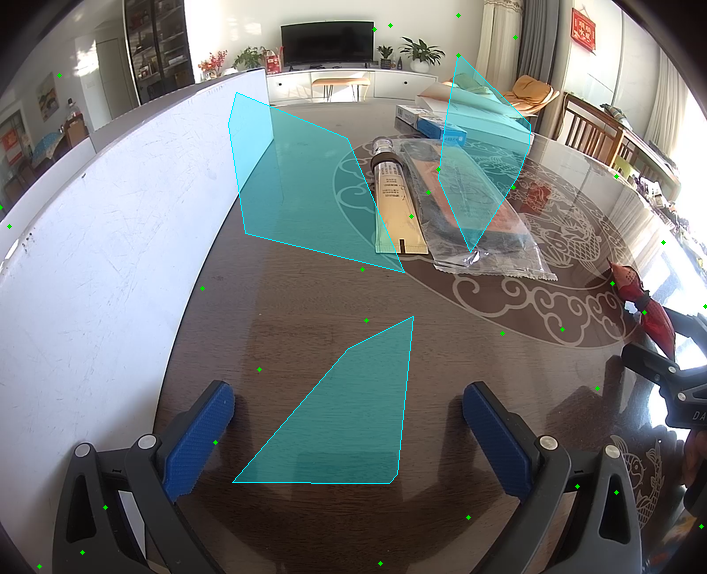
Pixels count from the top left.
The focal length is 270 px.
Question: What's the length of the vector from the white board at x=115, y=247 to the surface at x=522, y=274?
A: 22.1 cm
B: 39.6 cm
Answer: A

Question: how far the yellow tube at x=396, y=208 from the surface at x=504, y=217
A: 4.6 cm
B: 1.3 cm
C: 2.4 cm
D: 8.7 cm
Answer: D

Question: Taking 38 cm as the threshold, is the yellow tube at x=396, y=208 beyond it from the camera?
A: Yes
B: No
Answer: B

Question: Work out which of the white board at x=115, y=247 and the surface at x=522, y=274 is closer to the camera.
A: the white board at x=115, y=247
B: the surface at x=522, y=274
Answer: A

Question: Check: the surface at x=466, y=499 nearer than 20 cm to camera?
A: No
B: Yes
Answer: B

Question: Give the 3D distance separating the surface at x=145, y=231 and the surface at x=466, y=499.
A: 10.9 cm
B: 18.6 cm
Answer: B

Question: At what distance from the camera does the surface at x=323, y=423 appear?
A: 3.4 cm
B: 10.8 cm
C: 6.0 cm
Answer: B

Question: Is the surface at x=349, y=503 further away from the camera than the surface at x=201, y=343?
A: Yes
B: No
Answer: B

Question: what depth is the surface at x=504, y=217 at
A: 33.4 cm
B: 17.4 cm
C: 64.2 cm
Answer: B

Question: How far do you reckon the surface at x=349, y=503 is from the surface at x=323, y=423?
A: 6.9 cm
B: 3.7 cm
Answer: B

